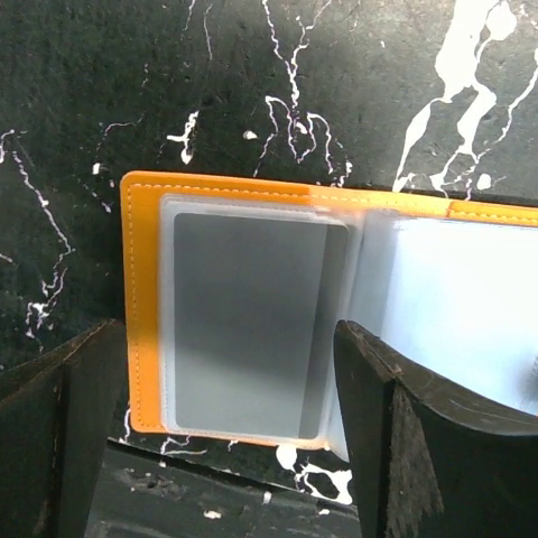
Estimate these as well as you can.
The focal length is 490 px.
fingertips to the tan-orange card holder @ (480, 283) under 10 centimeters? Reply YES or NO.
YES.
